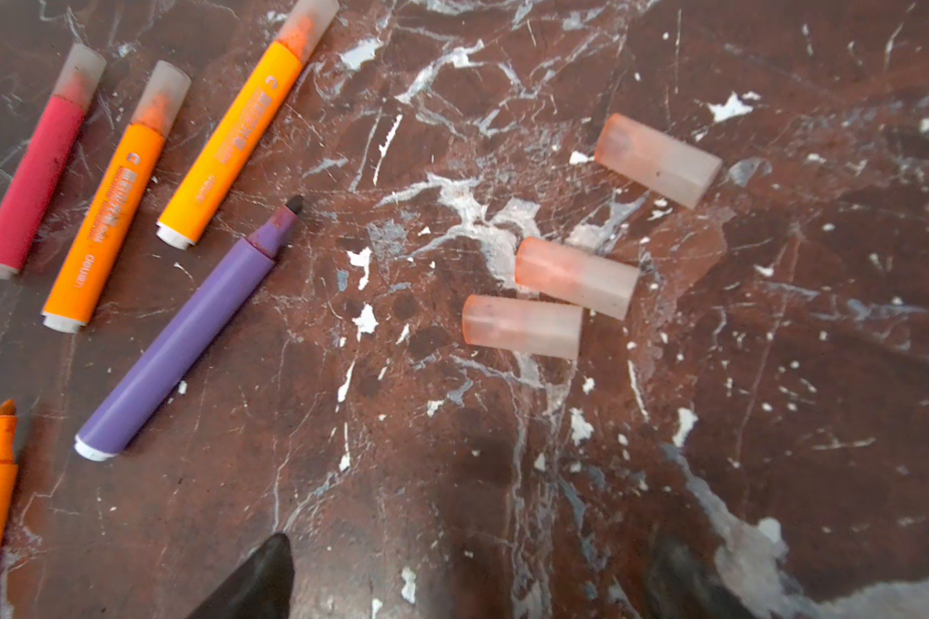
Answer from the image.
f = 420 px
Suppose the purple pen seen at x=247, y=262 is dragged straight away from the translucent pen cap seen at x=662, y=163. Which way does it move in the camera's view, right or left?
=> left
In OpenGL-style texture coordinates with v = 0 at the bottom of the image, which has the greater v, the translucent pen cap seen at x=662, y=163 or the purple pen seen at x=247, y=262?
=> the translucent pen cap
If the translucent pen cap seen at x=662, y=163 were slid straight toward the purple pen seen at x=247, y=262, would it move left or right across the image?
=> left
